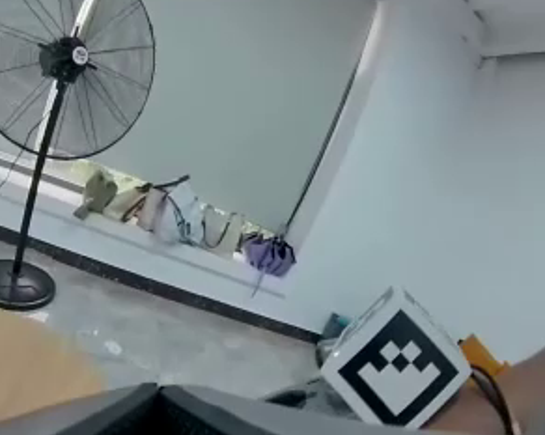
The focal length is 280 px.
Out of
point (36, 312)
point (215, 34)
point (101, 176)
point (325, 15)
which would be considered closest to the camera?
point (36, 312)

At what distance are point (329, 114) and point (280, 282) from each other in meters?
1.227

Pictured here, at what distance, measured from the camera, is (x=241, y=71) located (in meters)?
1.753

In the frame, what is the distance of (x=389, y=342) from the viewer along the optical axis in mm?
156

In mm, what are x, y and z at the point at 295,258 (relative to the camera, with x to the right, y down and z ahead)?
(161, 272, 1956)

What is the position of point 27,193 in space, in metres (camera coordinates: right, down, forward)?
(-1.345, -0.180, 1.167)

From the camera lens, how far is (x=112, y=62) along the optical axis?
910mm

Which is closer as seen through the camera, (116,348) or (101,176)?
(116,348)

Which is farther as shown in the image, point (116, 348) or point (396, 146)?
point (396, 146)

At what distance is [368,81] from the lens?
6.433ft

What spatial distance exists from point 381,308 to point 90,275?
5.608 ft

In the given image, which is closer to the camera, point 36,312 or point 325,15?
point 36,312

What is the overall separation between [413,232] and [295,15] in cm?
176.8

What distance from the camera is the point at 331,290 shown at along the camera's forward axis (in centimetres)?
213.3

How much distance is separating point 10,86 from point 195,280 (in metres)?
1.451

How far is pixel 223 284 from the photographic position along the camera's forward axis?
5.867 ft

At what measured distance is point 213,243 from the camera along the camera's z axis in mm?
1700

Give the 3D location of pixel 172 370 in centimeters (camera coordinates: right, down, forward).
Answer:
(-39.8, 68.2, 107.3)

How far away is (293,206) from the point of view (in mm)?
2123

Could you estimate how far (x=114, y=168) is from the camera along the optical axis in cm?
154.2

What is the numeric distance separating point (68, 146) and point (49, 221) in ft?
2.160

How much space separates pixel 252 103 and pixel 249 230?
85.3 cm

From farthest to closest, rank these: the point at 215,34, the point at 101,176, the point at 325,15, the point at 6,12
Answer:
1. the point at 325,15
2. the point at 215,34
3. the point at 101,176
4. the point at 6,12
